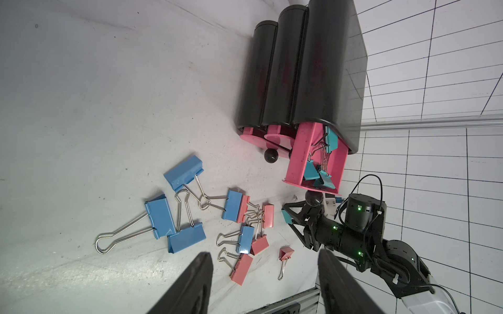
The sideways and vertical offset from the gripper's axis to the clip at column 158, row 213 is 133 mm left and 79 mm down.
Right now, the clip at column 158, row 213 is 193 mm from the gripper tips.
